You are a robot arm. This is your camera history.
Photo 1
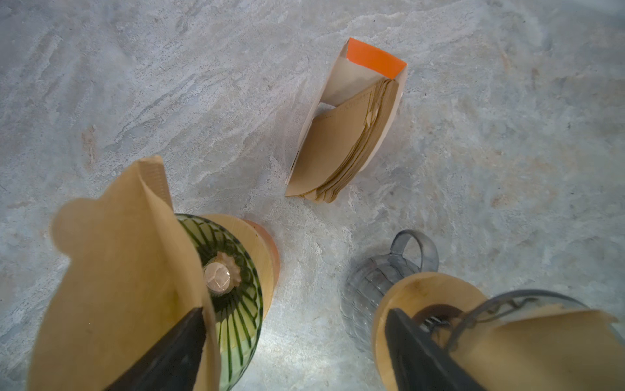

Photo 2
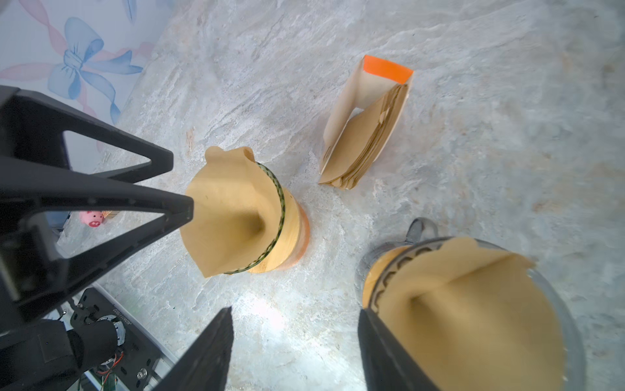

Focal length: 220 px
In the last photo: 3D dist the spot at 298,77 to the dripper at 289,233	275 mm
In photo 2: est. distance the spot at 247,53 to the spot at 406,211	389 mm
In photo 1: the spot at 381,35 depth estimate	308 mm
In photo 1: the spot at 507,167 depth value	290 mm
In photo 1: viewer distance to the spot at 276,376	260 mm
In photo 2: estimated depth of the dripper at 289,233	236 mm
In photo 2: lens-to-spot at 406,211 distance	304 mm
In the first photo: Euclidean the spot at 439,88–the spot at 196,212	361 mm
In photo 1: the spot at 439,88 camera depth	301 mm
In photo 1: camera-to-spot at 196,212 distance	280 mm
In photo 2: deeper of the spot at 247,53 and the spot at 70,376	the spot at 247,53
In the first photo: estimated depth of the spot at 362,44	180 mm
